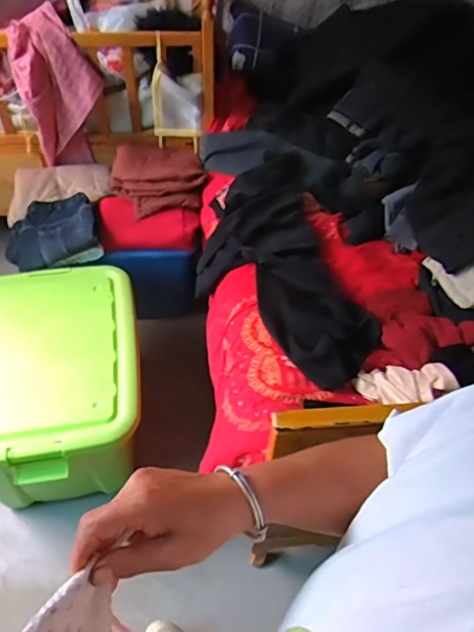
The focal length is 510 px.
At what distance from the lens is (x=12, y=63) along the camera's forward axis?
4.971 ft

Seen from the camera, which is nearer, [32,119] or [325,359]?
[325,359]

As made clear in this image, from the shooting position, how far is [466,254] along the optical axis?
1162 millimetres

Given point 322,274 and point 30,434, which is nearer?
point 30,434

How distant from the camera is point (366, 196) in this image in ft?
4.90

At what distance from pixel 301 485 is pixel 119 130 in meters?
1.61

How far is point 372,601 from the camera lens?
280 millimetres

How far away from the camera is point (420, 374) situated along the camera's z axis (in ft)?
3.37

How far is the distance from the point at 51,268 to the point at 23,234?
169mm

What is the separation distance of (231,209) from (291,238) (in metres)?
0.23

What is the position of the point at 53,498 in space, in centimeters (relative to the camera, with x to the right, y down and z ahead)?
(-48.4, 48.2, 135.6)

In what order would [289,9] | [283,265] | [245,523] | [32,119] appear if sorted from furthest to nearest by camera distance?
1. [289,9]
2. [32,119]
3. [283,265]
4. [245,523]

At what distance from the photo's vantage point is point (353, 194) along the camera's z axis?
149.7cm

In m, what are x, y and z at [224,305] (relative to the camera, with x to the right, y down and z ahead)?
(-0.030, -0.026, 1.283)

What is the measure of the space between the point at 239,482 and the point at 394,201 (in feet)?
3.96

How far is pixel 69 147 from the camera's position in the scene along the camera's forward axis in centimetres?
178.6

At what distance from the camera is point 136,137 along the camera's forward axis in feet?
5.84

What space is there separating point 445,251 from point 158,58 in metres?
1.07

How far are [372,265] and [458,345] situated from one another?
13.50 inches

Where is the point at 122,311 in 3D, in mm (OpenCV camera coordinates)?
(-318, -11, 1417)

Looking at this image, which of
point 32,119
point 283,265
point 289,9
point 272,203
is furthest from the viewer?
point 289,9

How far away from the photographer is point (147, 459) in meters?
1.59

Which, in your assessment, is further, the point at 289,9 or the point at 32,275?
the point at 289,9
